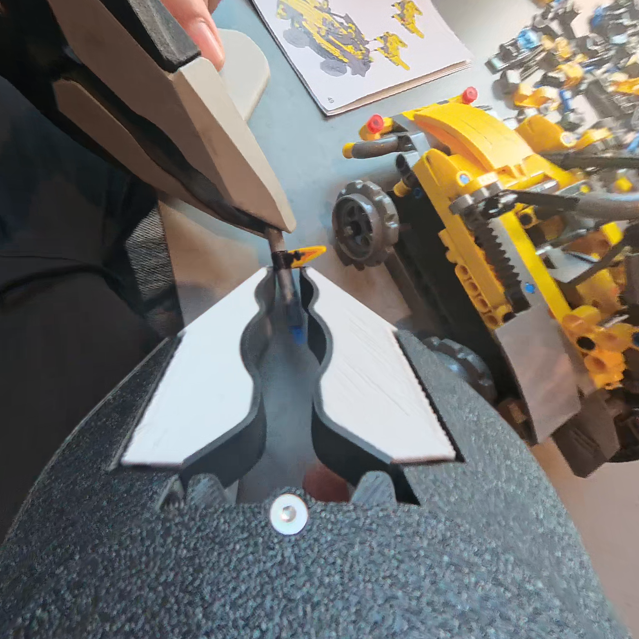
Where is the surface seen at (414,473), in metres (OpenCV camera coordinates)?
(0.017, 0.029, 0.065)

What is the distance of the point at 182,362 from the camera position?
0.08 m

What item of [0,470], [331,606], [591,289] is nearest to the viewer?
[331,606]

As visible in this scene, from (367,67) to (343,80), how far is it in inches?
0.82

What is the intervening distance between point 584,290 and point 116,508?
16.7 cm

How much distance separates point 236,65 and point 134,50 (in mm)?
44

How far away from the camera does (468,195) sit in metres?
0.12

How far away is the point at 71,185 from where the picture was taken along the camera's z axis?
244 millimetres

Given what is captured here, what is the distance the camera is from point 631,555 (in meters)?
0.19

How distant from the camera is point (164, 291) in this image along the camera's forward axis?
2.399 ft

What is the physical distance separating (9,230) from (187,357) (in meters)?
0.24

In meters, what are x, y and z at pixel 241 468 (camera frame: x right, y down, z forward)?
(-0.018, 0.032, 0.072)

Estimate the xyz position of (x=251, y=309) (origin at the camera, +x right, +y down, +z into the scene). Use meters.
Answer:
(-0.022, -0.004, 0.104)

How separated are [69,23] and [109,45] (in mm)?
14

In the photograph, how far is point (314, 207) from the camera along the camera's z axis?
0.17m

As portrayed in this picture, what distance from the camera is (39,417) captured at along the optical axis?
191 mm

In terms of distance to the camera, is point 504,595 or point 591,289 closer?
point 504,595

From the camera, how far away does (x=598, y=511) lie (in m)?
0.19

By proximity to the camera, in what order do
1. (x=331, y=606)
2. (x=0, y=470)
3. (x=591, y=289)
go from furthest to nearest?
1. (x=0, y=470)
2. (x=591, y=289)
3. (x=331, y=606)

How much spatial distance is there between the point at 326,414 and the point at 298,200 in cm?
13.0

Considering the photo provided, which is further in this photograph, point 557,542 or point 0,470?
point 0,470

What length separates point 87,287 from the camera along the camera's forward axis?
23.8 centimetres
